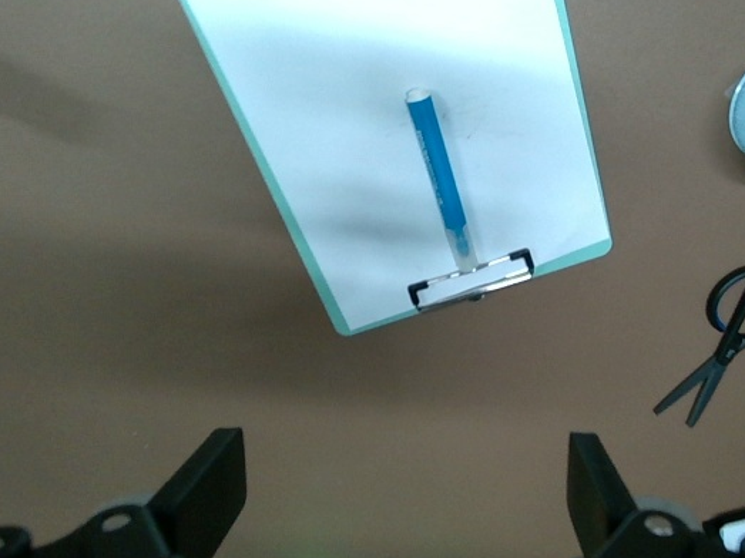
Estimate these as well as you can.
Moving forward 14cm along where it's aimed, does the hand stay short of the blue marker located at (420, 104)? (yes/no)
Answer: yes
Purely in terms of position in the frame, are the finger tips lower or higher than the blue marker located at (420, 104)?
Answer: lower
